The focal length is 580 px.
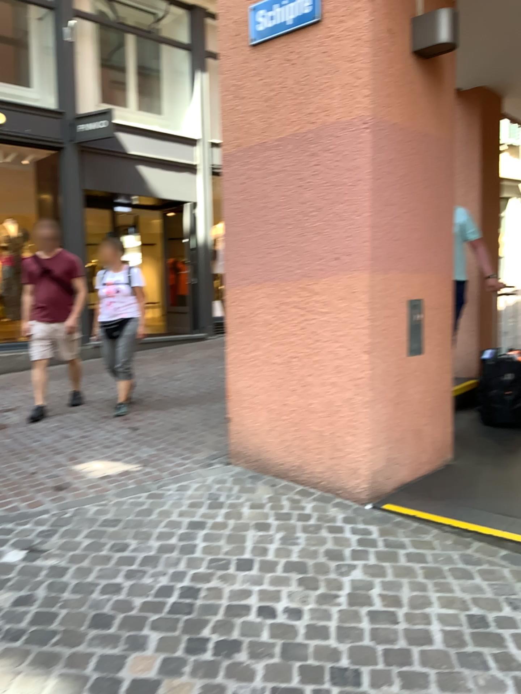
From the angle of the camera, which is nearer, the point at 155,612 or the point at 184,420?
the point at 155,612

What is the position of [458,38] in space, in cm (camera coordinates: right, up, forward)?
(117, 183, 347)

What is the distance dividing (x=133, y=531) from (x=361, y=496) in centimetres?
115

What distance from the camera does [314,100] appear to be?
292 cm

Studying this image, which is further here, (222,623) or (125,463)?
(125,463)

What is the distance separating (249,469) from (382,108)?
207 cm

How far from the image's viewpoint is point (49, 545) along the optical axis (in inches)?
102

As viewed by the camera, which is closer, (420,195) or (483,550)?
(483,550)

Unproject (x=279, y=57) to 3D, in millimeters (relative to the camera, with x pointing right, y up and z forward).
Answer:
(93, 1494, 3020)

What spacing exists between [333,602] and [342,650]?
0.26m

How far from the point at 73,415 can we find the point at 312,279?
285 cm

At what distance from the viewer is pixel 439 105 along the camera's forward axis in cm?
328

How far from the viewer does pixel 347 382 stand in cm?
294

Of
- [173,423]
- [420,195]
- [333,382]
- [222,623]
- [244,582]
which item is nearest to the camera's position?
[222,623]

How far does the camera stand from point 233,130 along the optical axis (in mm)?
3232

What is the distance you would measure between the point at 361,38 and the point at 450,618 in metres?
2.53

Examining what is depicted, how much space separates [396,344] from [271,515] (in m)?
1.09

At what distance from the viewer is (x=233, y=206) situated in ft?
10.8

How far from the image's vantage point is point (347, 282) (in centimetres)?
289

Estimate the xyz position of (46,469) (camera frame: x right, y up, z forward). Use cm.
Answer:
(-133, -77, 361)

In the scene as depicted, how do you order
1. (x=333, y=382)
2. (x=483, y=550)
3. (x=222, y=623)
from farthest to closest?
(x=333, y=382) → (x=483, y=550) → (x=222, y=623)

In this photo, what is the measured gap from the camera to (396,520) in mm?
2742

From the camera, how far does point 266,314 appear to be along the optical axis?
3.23 m
